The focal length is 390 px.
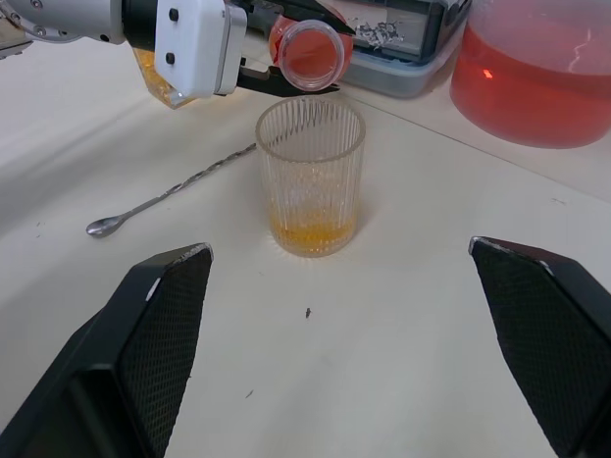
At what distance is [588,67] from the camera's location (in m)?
0.291

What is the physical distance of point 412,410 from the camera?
0.216 meters

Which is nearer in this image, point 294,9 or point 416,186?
point 294,9

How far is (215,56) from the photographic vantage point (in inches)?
7.87

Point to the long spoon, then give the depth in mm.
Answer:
[169, 194], 325 mm

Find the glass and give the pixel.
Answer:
[312, 175]

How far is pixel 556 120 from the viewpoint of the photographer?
0.329 metres

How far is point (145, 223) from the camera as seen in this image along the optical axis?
0.305m

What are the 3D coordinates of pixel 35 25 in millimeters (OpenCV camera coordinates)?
(-163, -122, 228)

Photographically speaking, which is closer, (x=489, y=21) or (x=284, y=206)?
(x=284, y=206)

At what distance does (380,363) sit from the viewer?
0.765 ft

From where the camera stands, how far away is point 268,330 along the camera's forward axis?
0.816 ft

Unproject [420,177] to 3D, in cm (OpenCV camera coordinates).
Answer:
(10.0, -4.5, 33.5)

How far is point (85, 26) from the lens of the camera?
8.97 inches

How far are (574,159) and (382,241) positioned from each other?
0.672 ft

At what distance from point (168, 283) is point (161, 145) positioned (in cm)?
32.5

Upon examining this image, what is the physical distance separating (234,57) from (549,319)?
197mm

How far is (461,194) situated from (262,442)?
0.787ft

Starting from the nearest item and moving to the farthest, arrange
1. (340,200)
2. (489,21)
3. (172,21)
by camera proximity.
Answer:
1. (172,21)
2. (340,200)
3. (489,21)
